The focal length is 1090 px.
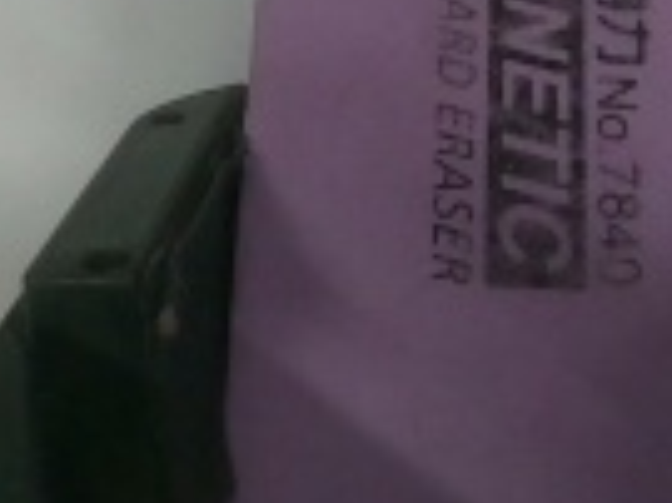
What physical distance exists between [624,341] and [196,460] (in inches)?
1.25

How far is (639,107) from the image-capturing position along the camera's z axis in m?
0.08

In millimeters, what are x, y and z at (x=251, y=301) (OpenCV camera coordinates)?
(-6, 3, 82)

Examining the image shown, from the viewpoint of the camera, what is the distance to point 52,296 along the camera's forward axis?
66 millimetres

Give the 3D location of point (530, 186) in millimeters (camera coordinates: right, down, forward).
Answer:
(15, -5, 81)

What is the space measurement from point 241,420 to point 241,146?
0.02 metres

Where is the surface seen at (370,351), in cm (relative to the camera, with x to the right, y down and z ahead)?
(0.3, 0.7, 8.0)

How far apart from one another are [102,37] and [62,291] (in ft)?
0.21

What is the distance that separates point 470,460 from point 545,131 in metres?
0.03

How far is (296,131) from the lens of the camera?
82 mm

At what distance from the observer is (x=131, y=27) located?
0.12m

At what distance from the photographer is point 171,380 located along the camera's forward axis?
71 millimetres

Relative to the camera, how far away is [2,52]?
0.400 feet

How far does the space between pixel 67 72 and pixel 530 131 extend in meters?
0.06

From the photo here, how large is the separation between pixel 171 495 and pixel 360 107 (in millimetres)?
30

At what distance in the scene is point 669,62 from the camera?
0.268ft

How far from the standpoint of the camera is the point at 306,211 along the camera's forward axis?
0.08 m

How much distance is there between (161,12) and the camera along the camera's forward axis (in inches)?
4.85
